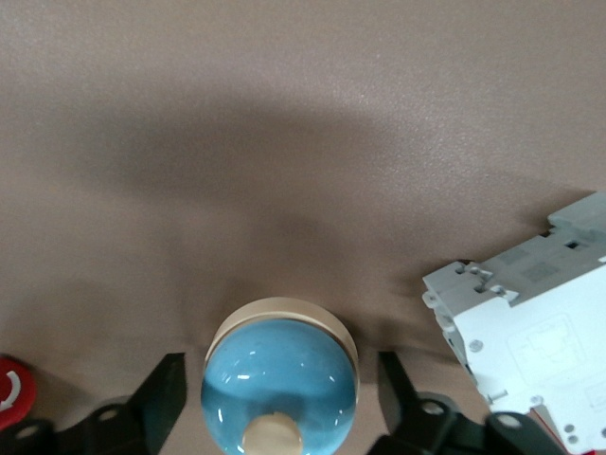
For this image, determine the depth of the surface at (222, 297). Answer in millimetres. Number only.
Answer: 149
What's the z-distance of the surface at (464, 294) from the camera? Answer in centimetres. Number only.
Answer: 11.9
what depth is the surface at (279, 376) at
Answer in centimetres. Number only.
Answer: 12.1
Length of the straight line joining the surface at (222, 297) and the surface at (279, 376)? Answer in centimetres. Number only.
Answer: 4.3
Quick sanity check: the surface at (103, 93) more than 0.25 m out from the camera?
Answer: Nope
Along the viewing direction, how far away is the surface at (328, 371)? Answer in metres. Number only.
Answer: 0.125
